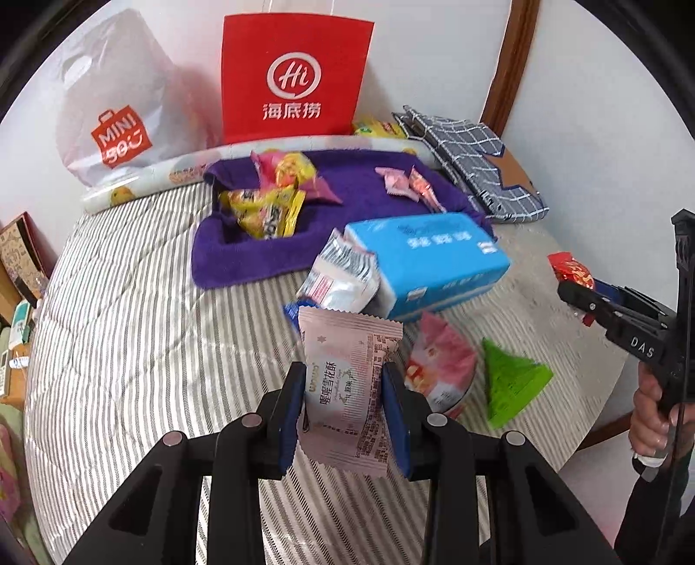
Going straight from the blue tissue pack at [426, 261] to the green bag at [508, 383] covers 5 in.
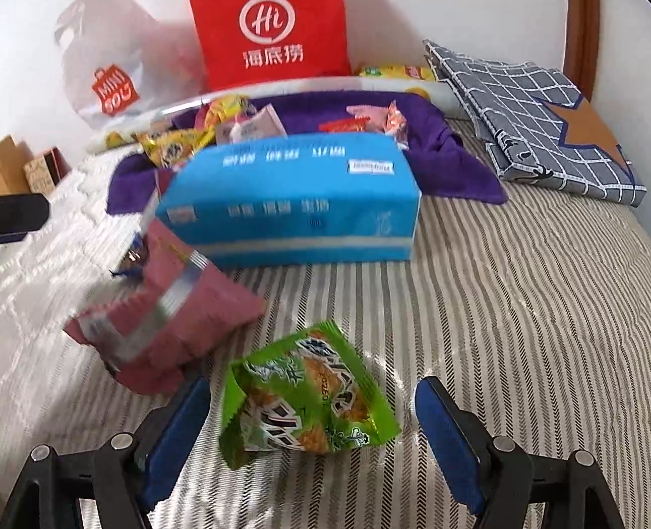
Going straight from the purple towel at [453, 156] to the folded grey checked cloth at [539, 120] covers 9 in.
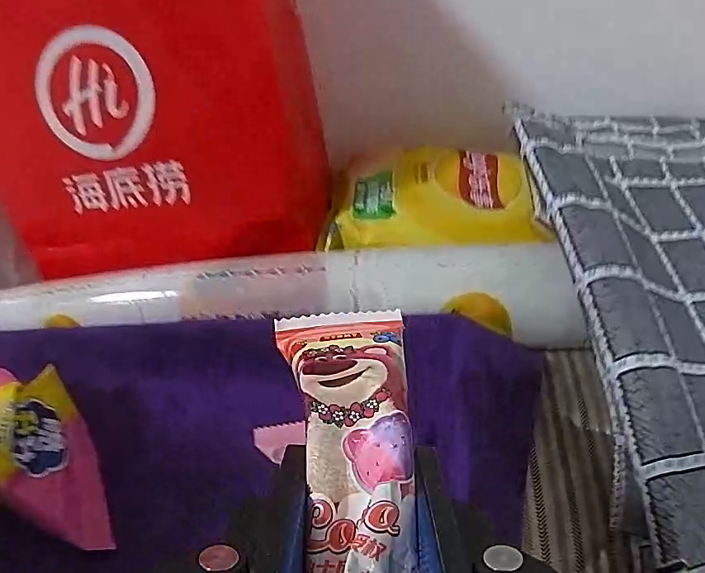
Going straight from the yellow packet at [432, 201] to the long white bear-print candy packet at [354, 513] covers 10 in.
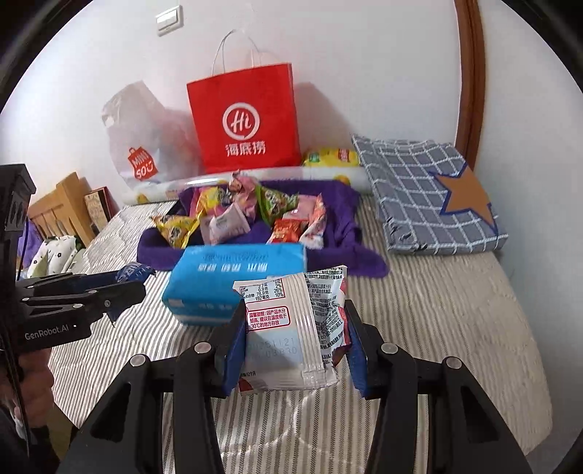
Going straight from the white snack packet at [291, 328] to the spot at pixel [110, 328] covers 12 in.
